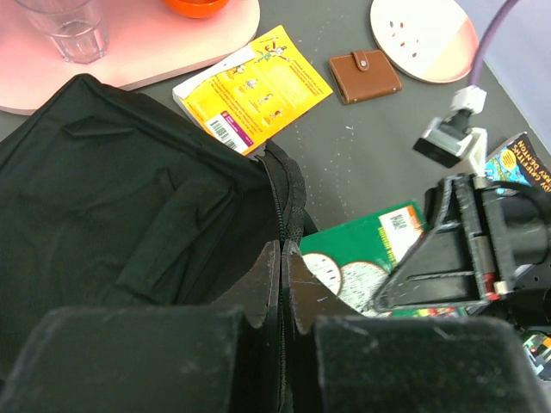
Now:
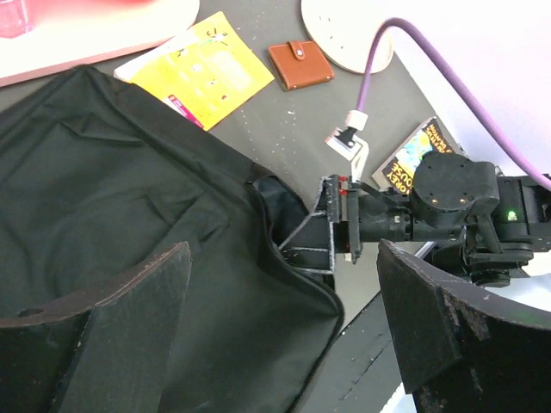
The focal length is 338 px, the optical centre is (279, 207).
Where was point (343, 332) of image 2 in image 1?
hidden
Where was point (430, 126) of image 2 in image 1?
[519, 142]
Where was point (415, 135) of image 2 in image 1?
[497, 153]
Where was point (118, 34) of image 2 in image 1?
[179, 54]
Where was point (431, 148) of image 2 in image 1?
[518, 169]
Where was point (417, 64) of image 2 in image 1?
[508, 69]
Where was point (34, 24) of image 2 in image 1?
[108, 50]
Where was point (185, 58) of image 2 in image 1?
[241, 75]
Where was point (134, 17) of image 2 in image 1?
[195, 37]
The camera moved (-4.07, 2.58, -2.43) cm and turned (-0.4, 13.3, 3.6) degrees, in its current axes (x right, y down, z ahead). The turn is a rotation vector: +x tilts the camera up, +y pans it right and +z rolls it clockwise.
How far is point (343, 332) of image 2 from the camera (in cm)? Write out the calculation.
Same point in image 1: hidden, so can't triangulate
Estimated depth ≈ 47.4 cm
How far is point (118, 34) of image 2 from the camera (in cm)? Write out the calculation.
Same point in image 1: (179, 54)
Lens distortion: small
With the camera's turn undone = (179, 54) rotated by (0.4, -13.3, -3.6) degrees = (74, 44)
Shift in x = 74 − 118 = -44 px
Pixels from centre = 74 − 279 = -205 px
Depth = (focal length × move right − pixels from centre × move ahead) ÷ shift = (338 × (-4.07) − (-205) × (-2.43)) ÷ (-44) = (-1375.66 − 498.15) ÷ (-44) = -1873.81 ÷ (-44) = 42.6 cm
